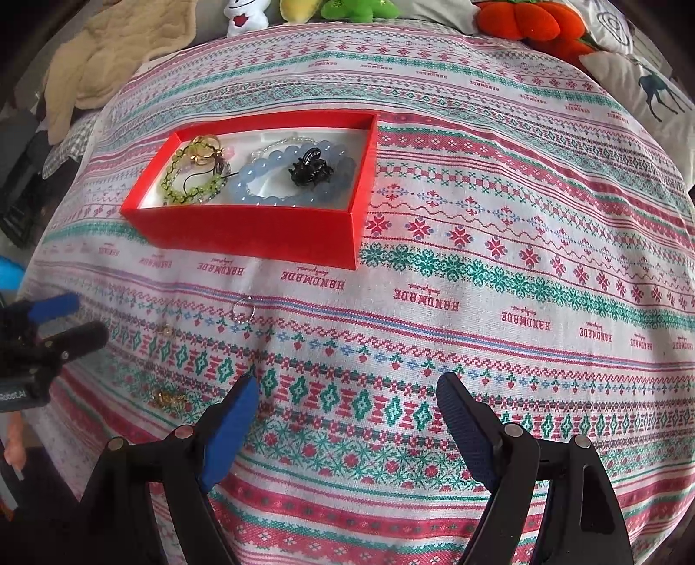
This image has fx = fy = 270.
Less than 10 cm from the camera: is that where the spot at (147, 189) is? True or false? False
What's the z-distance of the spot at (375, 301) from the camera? 15.7 cm
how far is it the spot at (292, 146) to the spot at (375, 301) 11.6 cm
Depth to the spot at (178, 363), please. 15.3 cm
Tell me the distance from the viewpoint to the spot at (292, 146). 15.3 cm
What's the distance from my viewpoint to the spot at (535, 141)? 19.9 cm
